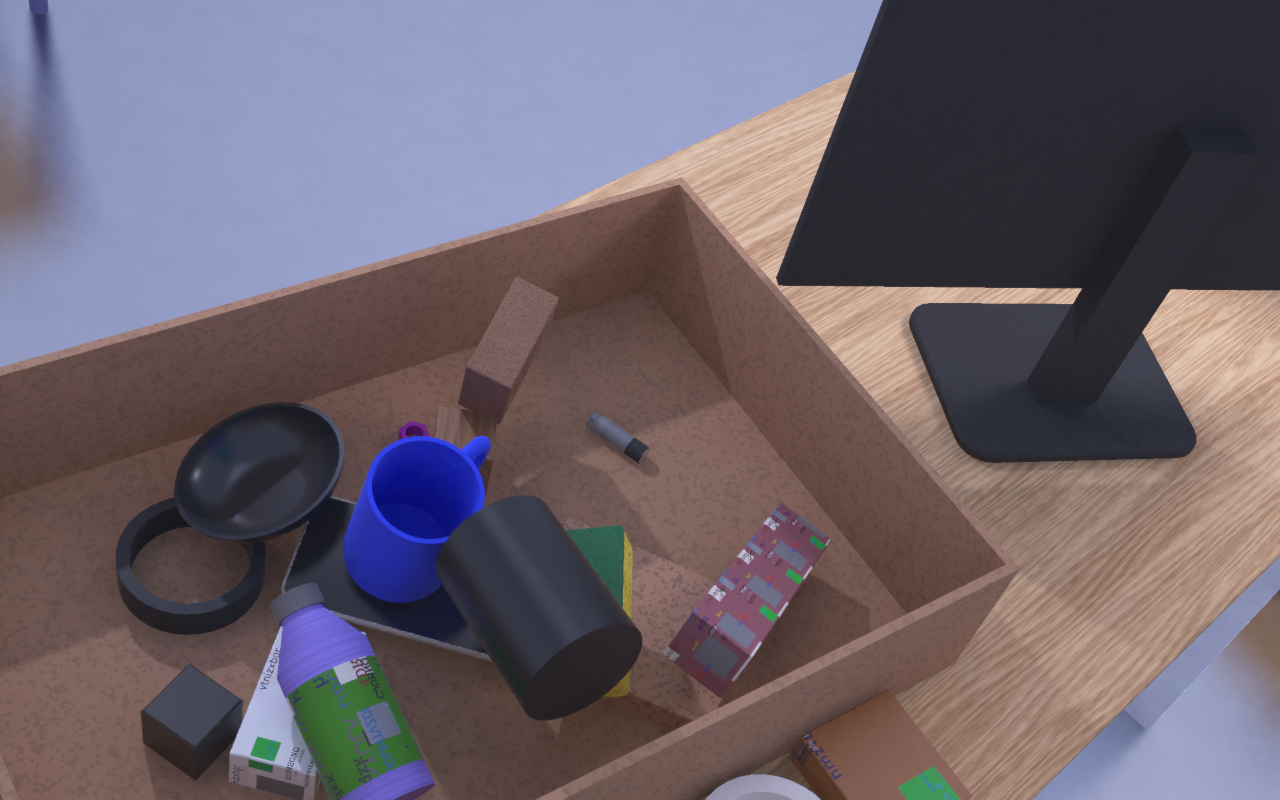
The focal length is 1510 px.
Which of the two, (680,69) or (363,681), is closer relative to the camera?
(363,681)

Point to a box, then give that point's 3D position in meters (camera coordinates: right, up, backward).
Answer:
(747, 600), at (0.067, -0.126, -0.950)

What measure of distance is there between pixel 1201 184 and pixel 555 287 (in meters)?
0.478

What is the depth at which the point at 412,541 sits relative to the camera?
885 millimetres

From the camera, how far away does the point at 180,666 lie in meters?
0.941

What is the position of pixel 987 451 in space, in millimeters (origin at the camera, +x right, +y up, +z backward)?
(275, -41, -1198)

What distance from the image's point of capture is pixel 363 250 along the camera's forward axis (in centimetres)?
216.2

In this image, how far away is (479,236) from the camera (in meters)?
1.078

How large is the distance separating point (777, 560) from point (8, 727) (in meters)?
0.486

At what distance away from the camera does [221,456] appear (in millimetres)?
1011

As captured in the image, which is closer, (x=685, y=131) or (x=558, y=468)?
(x=558, y=468)

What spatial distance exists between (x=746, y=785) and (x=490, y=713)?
168 millimetres

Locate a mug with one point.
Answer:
[537, 607]

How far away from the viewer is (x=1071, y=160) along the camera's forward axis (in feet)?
3.512

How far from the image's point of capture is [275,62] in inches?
94.19

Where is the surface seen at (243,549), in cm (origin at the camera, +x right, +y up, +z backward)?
(-26.3, -9.9, -100.6)

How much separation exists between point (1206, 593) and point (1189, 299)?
0.342m

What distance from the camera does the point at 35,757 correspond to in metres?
0.884

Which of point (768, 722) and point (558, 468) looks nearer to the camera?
point (768, 722)
